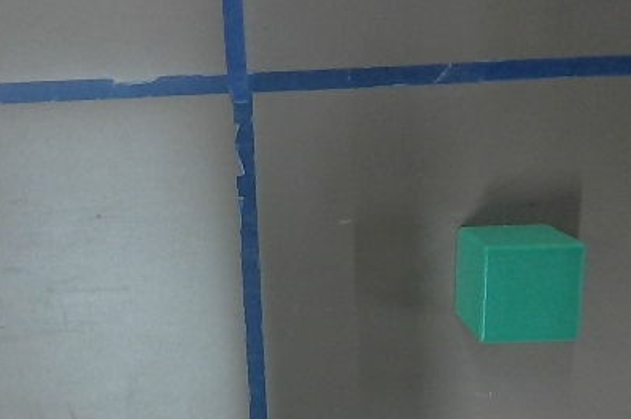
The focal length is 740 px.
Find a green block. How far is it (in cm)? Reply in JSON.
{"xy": [517, 273], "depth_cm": 36.3}
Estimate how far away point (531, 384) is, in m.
0.427
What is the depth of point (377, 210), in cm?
39.5
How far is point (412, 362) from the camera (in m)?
0.421
